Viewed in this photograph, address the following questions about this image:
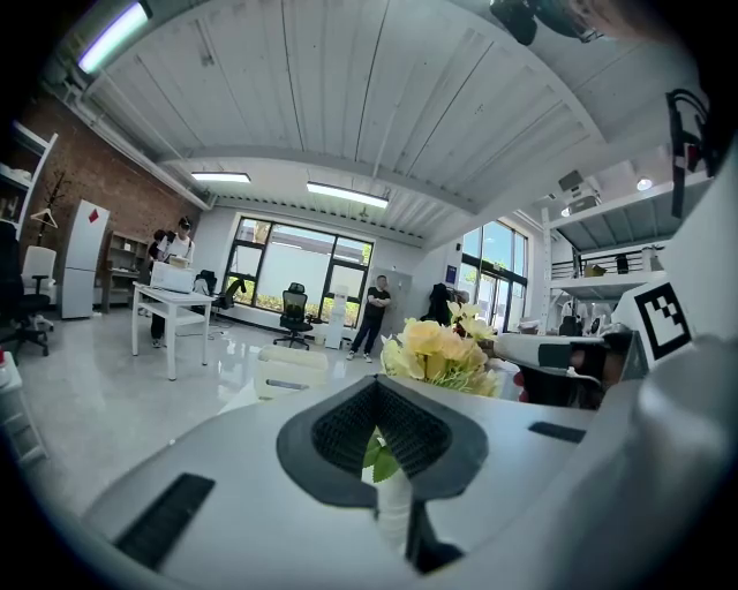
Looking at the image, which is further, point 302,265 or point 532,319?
point 532,319

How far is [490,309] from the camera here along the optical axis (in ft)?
15.54

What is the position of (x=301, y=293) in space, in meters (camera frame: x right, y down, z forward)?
(-1.336, 0.027, 3.158)

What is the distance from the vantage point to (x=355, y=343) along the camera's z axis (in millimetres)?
3042

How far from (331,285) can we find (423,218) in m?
2.45

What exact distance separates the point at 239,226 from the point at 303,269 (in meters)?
2.08

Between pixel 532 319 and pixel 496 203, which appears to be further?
pixel 532 319

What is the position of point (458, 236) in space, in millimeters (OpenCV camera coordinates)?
(1651, -1056, 3040)

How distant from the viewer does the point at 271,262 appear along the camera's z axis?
12.197 feet

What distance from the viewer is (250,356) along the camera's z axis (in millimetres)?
2029

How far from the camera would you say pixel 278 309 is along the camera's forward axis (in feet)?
12.14

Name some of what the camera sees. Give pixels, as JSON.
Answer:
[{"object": "flowers", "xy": [443, 353]}, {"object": "vase", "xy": [394, 507]}]

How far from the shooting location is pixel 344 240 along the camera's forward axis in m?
4.04

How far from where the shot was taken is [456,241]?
14.324 feet

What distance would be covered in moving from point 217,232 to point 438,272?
561.8 centimetres

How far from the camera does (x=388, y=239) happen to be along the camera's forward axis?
4026 millimetres

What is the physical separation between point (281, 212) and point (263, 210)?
47.5 centimetres

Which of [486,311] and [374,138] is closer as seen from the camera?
[374,138]
